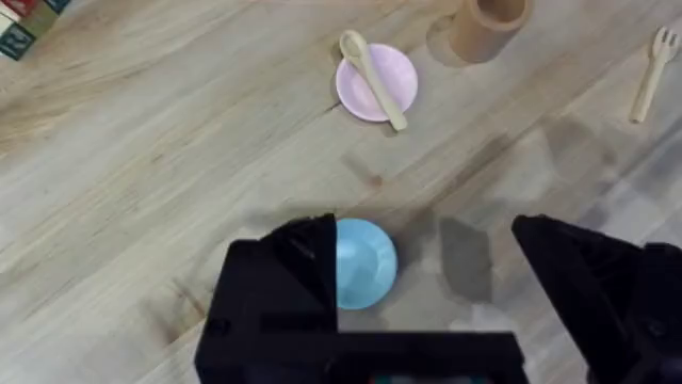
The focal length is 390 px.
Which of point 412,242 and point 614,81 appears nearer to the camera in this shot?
point 412,242

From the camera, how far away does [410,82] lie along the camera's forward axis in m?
0.38

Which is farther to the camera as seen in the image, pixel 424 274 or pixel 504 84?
pixel 504 84

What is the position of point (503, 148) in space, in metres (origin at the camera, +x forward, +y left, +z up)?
(0.380, -0.162, 0.046)

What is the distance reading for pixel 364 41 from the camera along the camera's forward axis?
0.37 meters

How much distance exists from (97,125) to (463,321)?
0.38 meters

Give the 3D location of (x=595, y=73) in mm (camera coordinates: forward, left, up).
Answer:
(398, -264, 126)

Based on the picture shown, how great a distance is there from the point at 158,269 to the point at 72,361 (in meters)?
0.10

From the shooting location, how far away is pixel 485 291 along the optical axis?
0.36 m

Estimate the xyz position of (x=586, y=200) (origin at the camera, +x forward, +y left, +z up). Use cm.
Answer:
(37.5, -24.1, -0.4)

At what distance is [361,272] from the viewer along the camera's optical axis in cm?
35.0

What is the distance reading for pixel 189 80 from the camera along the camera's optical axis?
0.38 meters

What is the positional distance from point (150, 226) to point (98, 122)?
0.11m

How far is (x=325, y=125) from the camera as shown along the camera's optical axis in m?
0.38

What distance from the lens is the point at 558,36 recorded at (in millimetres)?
404

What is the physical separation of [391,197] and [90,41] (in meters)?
0.33

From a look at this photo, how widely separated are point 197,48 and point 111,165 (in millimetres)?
139

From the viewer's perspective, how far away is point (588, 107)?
392 millimetres

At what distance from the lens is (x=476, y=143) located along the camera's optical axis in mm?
380

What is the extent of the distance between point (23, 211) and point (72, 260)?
2.54 inches

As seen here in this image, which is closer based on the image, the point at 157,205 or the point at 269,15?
the point at 157,205
